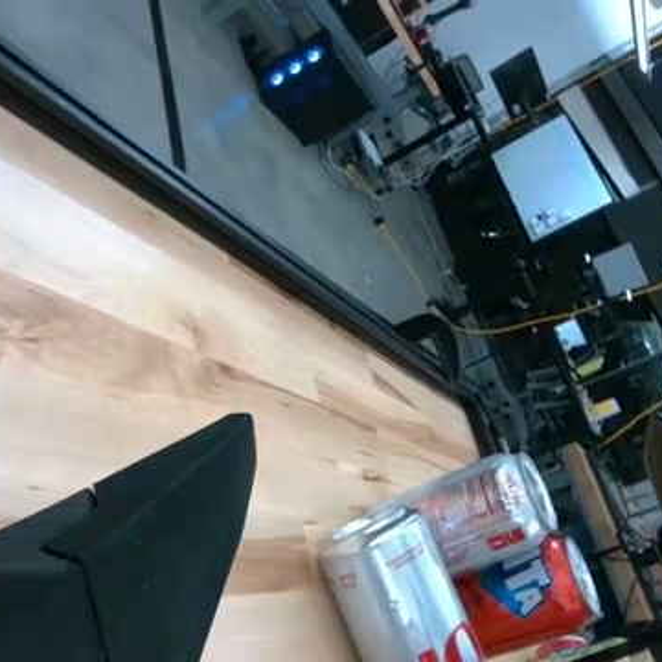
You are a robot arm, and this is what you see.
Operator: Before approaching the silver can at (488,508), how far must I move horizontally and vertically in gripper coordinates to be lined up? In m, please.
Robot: 0.046 metres to the right / 0.172 metres down.
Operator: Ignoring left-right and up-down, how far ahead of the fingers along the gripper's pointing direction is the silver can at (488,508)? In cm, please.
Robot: About 21.6 centimetres.
